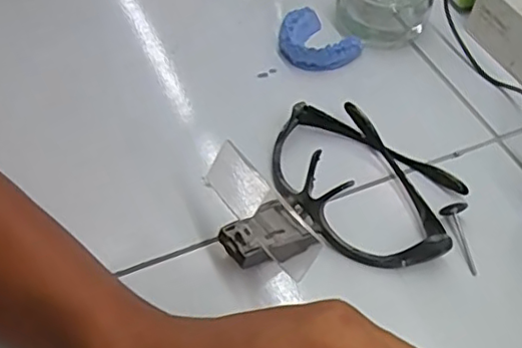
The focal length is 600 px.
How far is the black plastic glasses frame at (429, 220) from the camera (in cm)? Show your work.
Opposite edges: (280, 130), (449, 250)
Real span ≈ 12.9 cm
Span in pixels = √((449 − 280)² + (250 − 130)²) = 207 px
Depth = focal length × real span ÷ span in pixels = 600 × 12.9 ÷ 207 = 37.4 cm
